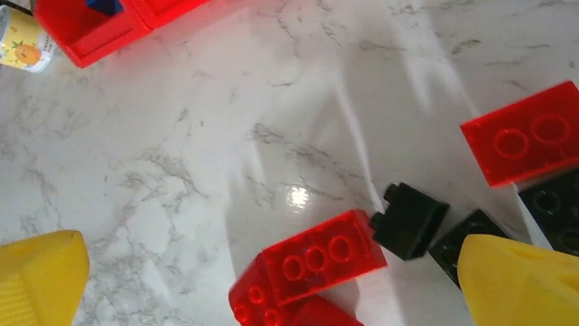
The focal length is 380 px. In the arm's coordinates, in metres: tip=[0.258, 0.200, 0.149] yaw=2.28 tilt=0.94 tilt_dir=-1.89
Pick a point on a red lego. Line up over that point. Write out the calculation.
Red lego: at (526, 139)
Where the gripper would land: (404, 245)
Error right in the image ≈ 0.055 m
Error up in the image ≈ 0.045 m
Image right, in the arm's axes = (cos(yaw), sin(yaw)) = (cos(2.28), sin(2.28)) = (-0.651, 0.759)
Image up, in the arm's axes = (-sin(yaw), cos(yaw)) = (-0.759, -0.651)
Move = error right * image right + error up * image up = 0.055 * (-0.651, 0.759) + 0.045 * (-0.759, -0.651) = (-0.070, 0.012) m
Goal = tip + move = (0.258, 0.200) + (-0.070, 0.012) = (0.188, 0.212) m
Length of the move = sqrt((-0.070)^2 + 0.012^2) = 0.071 m
Lined up already (within 0.02 m)? 0.071 >= 0.02, so no
